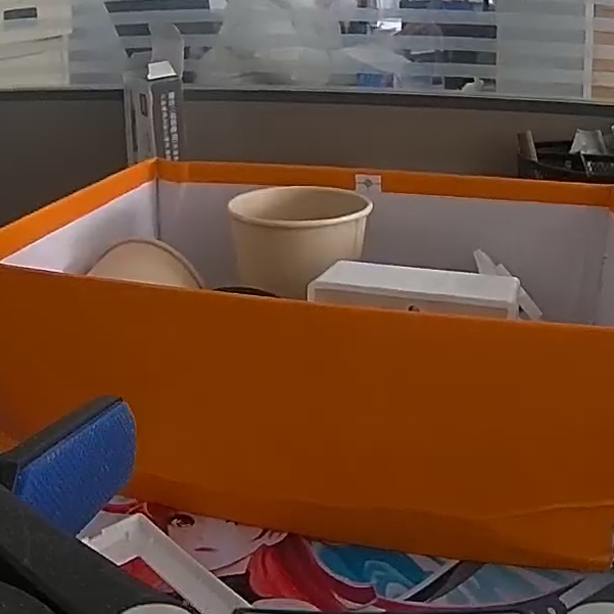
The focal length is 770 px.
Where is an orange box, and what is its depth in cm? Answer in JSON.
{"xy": [470, 437], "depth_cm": 24.4}
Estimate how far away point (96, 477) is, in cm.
10.7
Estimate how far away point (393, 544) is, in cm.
26.7
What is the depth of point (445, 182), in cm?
42.4
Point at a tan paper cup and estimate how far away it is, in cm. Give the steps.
Location: (289, 235)
Edges: (233, 242), (363, 242)
Apparent size = 363 − 233 = 130 px
Actual size ≈ 6.4 cm
Depth = focal length × actual size ÷ apparent size = 770 × 6.4 ÷ 130 = 37.9 cm
